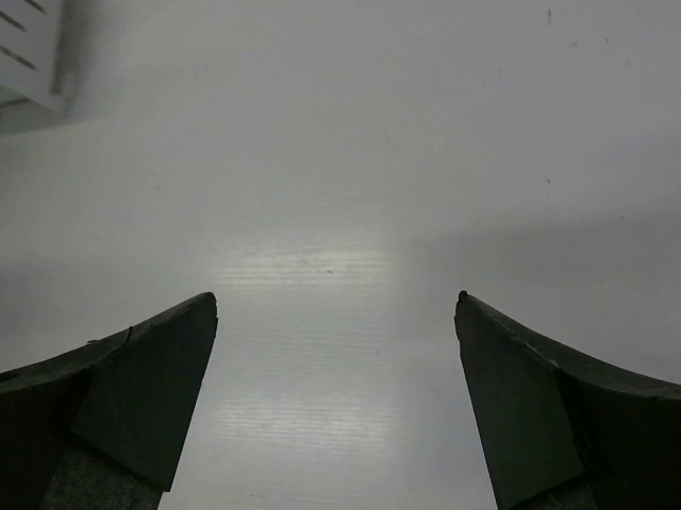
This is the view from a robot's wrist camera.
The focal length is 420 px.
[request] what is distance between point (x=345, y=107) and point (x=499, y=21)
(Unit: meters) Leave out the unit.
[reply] 0.131
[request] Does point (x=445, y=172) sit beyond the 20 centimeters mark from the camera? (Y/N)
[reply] Y.
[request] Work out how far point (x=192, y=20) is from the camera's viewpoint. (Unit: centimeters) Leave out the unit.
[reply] 39.9
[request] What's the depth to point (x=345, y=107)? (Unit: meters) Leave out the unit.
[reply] 0.335
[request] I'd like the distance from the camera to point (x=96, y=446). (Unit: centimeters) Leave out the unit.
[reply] 8.0
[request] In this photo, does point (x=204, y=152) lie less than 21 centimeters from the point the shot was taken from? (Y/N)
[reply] N.
